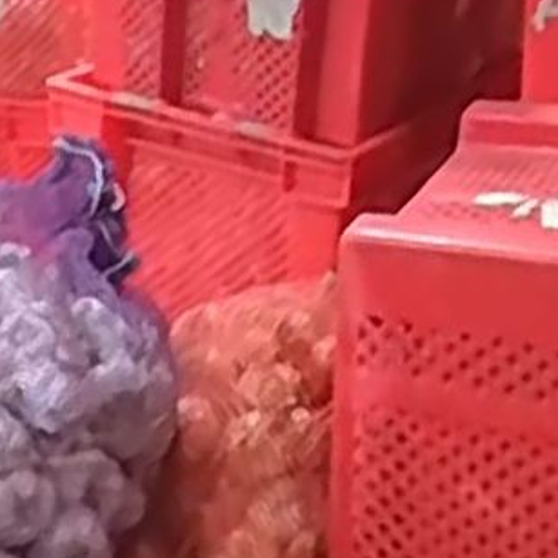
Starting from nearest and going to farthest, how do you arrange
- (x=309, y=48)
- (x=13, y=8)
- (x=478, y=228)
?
(x=478, y=228) < (x=309, y=48) < (x=13, y=8)

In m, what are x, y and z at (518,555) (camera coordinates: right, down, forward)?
(0.170, 0.195, 1.018)

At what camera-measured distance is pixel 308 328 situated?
1245 millimetres

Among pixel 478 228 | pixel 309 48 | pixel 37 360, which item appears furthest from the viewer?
pixel 309 48

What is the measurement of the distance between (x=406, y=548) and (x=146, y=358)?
9.32 inches

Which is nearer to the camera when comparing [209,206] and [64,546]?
[64,546]

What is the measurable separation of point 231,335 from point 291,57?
55.4 centimetres

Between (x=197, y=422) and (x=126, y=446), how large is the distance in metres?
0.123

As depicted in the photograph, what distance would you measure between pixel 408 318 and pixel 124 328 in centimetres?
22.0

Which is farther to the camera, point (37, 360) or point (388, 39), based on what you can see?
point (388, 39)

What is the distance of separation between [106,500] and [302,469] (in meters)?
0.179

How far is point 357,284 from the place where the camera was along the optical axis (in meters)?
0.989

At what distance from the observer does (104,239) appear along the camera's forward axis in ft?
3.833

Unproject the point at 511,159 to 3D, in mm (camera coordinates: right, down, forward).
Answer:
(207, -107, 1250)

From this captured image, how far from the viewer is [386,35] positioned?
166.6cm

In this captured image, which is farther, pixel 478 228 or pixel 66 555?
pixel 478 228

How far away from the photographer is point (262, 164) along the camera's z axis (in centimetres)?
171.3

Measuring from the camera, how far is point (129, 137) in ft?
5.881

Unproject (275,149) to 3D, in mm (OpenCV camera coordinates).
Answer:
(-5, -157, 1711)

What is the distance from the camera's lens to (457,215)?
3.702 ft

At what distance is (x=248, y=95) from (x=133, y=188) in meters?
0.232

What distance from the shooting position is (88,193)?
118.5 cm

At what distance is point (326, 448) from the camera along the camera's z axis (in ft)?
3.621
